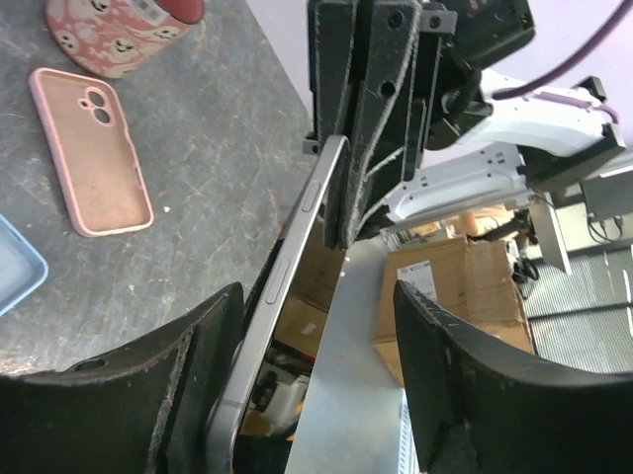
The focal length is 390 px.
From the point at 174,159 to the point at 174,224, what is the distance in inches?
3.20

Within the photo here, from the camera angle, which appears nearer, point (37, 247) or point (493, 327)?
point (37, 247)

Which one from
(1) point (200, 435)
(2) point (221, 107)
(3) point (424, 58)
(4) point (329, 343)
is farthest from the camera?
(4) point (329, 343)

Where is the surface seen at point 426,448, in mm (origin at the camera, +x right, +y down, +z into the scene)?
(29, 58, 107)

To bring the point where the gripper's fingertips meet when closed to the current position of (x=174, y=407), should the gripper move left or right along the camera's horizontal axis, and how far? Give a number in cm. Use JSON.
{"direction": "left", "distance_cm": 3.0}

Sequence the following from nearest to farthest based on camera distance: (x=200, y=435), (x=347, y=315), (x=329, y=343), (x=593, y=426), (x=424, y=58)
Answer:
(x=593, y=426), (x=200, y=435), (x=424, y=58), (x=329, y=343), (x=347, y=315)

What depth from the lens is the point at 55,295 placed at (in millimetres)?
303

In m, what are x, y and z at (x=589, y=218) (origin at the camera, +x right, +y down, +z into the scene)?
(0.660, -0.050, 0.947)

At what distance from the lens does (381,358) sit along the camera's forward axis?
784 millimetres

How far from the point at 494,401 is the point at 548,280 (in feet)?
15.32

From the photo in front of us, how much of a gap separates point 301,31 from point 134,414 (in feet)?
2.64

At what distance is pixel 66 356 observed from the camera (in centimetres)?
29.8

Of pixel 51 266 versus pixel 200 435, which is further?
pixel 51 266

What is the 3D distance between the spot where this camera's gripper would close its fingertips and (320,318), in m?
0.02

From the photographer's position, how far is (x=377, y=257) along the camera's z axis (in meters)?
0.91

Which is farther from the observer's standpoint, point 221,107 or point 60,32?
point 221,107

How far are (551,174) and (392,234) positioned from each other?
56.3 cm

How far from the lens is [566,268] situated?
1.08 m

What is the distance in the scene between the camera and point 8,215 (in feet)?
0.95

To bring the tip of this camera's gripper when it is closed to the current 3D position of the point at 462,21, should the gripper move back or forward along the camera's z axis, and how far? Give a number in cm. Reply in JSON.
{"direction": "forward", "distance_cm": 10.0}

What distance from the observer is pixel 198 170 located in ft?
1.57

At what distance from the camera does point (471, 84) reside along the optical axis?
300 millimetres

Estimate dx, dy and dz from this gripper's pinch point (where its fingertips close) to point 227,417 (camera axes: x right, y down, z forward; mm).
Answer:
(-22, 27, -51)

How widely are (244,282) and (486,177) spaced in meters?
0.35

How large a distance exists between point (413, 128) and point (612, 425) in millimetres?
205

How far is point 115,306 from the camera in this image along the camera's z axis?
34.2 cm

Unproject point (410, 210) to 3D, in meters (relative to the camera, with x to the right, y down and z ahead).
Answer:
(0.131, -0.041, 0.575)
